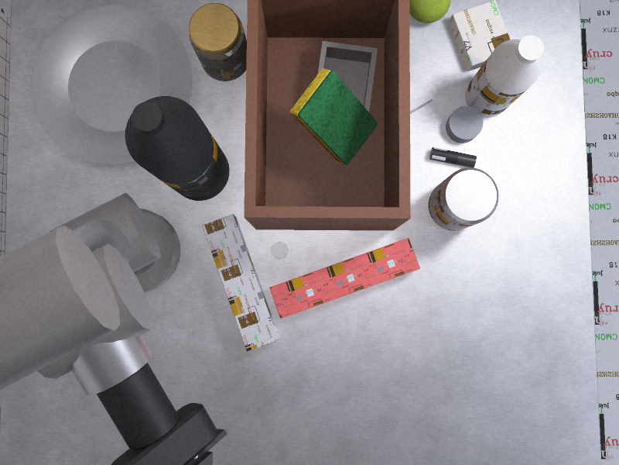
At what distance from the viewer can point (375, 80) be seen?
97.9 centimetres

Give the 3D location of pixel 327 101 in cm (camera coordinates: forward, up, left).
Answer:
(84.7, 16.7, -2.3)

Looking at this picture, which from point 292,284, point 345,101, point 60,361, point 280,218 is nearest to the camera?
point 60,361

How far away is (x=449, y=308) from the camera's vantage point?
0.953 metres

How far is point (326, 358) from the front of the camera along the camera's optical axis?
948 millimetres

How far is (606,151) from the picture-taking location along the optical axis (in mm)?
1774

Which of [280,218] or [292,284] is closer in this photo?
[280,218]

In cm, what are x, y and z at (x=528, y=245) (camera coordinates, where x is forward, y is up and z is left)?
(96.1, -1.9, -31.8)

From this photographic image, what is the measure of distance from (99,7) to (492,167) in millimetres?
625

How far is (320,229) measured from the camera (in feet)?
3.100

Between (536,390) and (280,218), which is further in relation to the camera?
(536,390)

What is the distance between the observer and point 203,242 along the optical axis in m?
0.963

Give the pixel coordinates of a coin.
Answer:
(279, 250)

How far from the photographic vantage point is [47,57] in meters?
0.974

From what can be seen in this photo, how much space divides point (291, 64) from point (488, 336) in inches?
19.28

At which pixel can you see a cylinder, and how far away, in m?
[464,124], 0.950 m

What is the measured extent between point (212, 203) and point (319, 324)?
0.771ft

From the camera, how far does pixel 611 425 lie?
171.4cm

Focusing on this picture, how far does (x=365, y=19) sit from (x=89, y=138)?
432mm
